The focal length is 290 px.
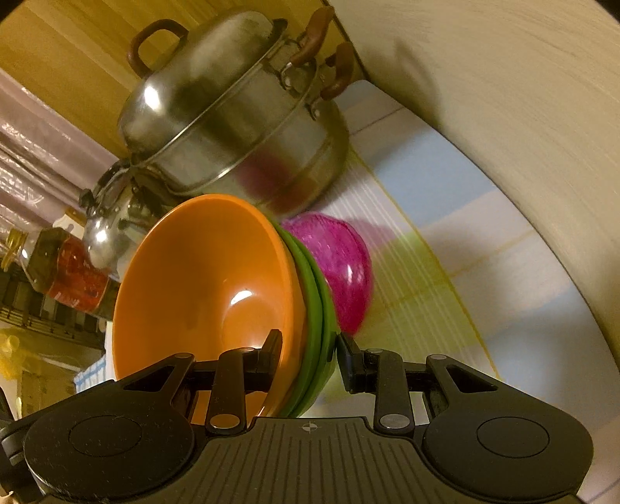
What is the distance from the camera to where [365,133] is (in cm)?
43.5

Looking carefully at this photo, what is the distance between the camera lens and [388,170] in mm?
383

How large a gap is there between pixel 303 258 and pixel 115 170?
1.853 ft

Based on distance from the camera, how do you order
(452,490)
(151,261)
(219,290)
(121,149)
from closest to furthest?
1. (452,490)
2. (151,261)
3. (219,290)
4. (121,149)

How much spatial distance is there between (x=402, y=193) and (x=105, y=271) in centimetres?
55.8

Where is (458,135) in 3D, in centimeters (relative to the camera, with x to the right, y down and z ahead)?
(20.7, -18.4, 33.2)

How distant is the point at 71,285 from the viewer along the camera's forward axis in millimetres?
482

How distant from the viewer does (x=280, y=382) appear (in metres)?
0.10

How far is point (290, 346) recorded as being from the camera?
0.10m

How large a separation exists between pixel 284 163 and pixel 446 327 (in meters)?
0.27

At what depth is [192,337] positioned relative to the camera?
0.632 feet

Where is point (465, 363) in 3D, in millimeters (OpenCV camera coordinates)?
(154, 93, 245)

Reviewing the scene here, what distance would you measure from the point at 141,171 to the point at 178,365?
0.54 meters

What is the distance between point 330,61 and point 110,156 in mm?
1468

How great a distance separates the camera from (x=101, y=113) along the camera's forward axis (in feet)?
1.29

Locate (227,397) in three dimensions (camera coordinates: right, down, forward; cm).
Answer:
(-2.1, 3.3, 6.7)

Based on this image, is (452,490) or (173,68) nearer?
(452,490)

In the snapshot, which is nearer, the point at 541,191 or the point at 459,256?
the point at 541,191

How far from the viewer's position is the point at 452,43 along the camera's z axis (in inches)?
7.73

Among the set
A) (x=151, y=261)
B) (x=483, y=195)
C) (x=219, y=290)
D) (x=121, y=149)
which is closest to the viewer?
(x=151, y=261)

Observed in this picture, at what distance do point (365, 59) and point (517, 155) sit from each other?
380mm

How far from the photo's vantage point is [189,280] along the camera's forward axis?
191 mm

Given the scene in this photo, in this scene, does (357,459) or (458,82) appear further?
(458,82)
